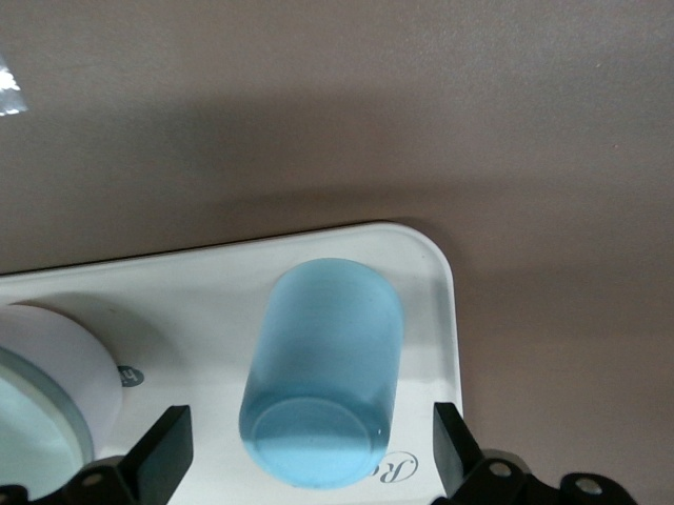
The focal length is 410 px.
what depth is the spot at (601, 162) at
0.187 m

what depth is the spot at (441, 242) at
0.207 m

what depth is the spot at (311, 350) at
0.154 m

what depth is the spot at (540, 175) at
0.191 m

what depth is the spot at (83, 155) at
0.201 m

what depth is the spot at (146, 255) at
0.222 m

